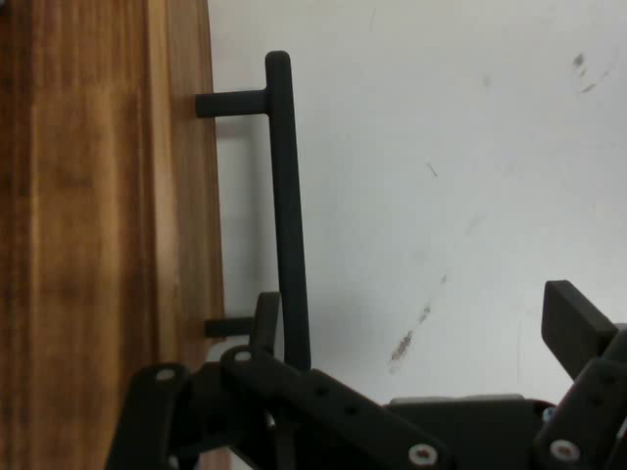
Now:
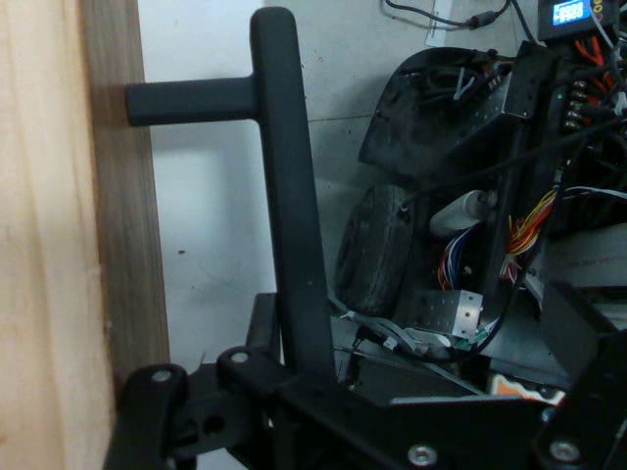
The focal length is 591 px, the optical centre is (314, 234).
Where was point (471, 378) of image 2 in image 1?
out of view
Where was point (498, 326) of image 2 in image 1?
out of view
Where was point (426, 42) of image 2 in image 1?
out of view
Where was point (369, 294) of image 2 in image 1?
out of view
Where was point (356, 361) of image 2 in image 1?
out of view
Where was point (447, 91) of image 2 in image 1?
out of view
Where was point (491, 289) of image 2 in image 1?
out of view
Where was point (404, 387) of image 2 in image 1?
out of view
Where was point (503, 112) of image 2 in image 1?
out of view
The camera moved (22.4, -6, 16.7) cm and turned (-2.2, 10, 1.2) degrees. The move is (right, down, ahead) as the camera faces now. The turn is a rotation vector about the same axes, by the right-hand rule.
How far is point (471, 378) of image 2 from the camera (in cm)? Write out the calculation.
Same point in image 1: out of view, so can't triangulate
Depth by eye ≈ 64.0 cm
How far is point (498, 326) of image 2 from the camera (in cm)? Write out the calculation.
Same point in image 1: out of view, so can't triangulate
Depth by eye ≈ 57.2 cm
